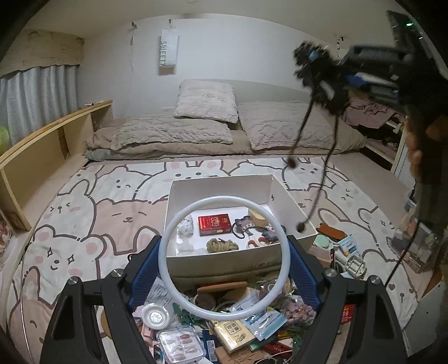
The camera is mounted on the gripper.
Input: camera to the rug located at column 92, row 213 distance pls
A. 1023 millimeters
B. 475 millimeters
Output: B
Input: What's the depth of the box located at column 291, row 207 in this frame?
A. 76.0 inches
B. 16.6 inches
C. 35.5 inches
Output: B
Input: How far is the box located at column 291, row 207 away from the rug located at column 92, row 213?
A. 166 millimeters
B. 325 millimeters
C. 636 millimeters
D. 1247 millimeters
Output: C
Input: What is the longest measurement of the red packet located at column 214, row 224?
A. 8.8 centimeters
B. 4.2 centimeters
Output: A
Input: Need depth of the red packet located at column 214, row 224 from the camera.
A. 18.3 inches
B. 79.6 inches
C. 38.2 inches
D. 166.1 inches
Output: A
